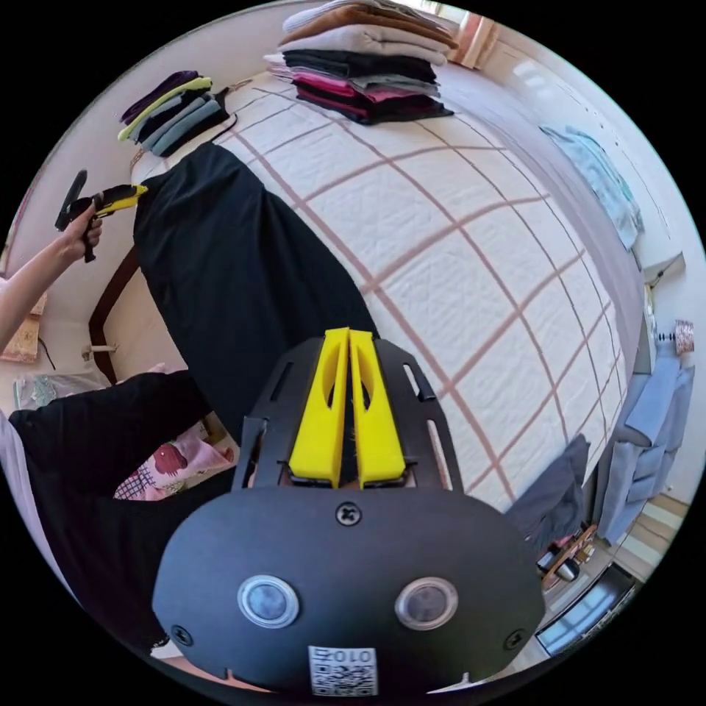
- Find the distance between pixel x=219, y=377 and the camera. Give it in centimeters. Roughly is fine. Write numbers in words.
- twenty-three centimetres
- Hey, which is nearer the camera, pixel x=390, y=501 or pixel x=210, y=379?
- pixel x=390, y=501
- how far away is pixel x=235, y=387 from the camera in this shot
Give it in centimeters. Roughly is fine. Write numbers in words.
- twenty-three centimetres
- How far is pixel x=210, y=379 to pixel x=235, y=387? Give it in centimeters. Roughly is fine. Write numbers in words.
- four centimetres
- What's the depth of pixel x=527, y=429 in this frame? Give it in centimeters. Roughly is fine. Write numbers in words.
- twenty-six centimetres
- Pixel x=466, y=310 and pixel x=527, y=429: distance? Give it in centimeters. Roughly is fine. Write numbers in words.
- twenty-two centimetres
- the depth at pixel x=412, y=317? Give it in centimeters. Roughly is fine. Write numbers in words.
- twenty-four centimetres
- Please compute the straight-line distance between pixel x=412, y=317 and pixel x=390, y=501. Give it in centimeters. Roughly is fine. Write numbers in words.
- twenty-two centimetres
